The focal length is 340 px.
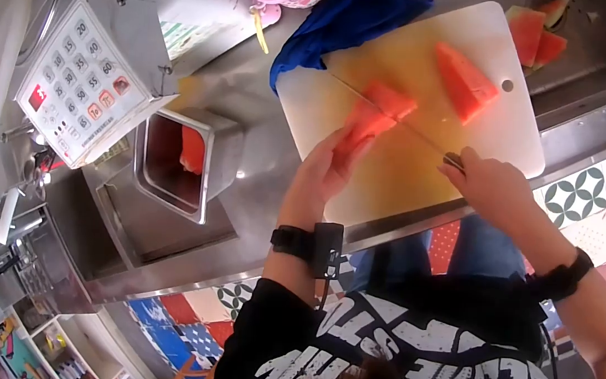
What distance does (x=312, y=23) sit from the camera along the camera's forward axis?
47.7cm

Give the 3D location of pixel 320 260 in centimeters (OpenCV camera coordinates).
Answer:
(1.9, 8.6, 40.8)

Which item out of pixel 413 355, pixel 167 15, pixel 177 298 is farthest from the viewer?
pixel 177 298

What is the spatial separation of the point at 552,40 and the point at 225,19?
2.222 feet

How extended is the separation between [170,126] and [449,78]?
19.76 inches

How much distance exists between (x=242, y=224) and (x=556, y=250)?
568 mm

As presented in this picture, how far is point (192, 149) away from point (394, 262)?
412 mm

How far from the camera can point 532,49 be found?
0.580 m

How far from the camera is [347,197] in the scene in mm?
600

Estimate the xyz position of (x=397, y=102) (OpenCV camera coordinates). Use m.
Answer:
(0.124, -0.115, 0.428)

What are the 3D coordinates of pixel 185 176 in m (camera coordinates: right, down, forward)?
(-0.232, -0.019, 0.639)

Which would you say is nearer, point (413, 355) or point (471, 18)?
point (413, 355)

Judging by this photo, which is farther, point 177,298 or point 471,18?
point 177,298

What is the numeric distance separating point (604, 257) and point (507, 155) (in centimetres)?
135.9

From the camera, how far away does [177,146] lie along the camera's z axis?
2.038ft

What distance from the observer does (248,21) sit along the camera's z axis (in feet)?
1.545

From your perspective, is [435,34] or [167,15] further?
[435,34]

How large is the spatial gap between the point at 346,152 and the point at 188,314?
91.90 inches

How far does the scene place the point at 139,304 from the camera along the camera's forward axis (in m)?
2.726

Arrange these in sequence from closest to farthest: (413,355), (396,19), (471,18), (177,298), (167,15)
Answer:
(413,355)
(167,15)
(471,18)
(396,19)
(177,298)

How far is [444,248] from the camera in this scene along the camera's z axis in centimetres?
63.1

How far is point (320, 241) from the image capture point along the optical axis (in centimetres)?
41.5

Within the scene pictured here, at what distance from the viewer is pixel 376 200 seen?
1.904 feet
